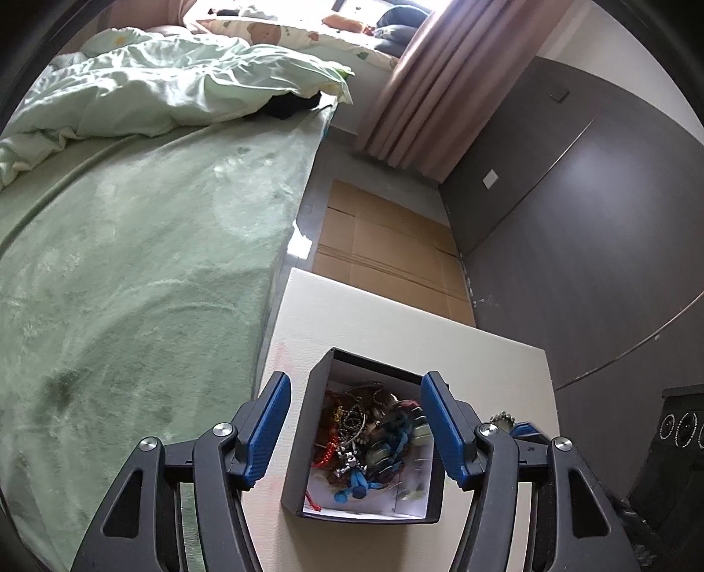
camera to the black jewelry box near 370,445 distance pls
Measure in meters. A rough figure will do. Its depth is about 0.18 meters.
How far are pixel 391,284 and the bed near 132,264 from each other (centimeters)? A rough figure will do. About 83 centimeters apart.
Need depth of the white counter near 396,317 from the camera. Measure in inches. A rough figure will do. It's 12 inches away.
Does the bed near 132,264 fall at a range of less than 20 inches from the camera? Yes
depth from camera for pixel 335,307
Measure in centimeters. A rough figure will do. Depth: 27 centimeters.
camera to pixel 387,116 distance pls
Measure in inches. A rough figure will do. The camera is 45 inches from pixel 387,116.
